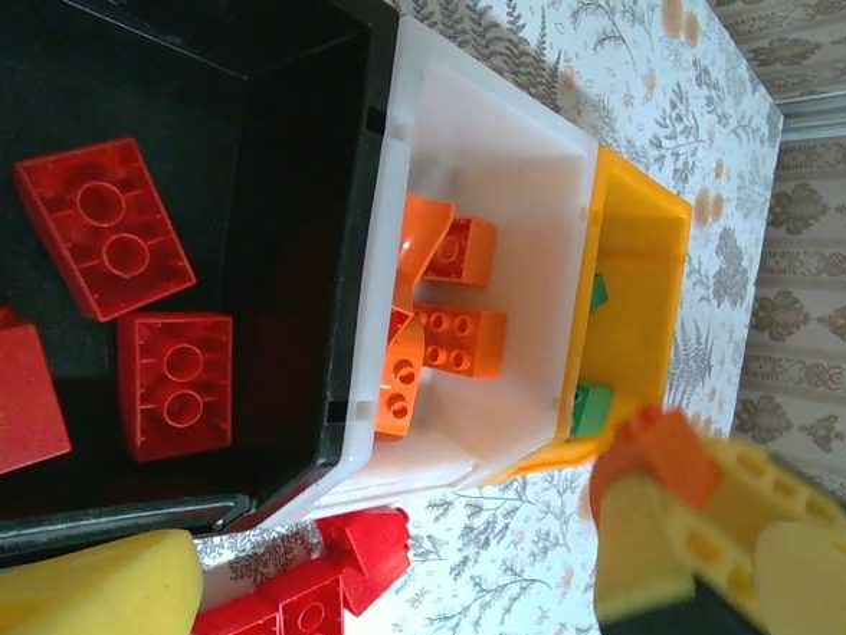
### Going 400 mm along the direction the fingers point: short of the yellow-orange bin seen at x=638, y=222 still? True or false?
false

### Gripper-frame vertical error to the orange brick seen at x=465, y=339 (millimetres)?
down: 41 mm

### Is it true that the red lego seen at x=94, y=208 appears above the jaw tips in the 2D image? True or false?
true

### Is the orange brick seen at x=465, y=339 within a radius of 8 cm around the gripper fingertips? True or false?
false

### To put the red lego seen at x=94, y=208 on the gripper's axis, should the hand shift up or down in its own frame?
up

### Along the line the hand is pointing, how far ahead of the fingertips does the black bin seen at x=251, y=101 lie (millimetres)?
158 mm

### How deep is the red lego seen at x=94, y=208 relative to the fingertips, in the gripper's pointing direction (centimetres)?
9.7 cm

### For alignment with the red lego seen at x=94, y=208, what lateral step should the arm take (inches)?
left: 4.4 in

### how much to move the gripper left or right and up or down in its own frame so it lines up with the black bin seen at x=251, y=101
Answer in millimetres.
left: 83 mm, then up: 63 mm

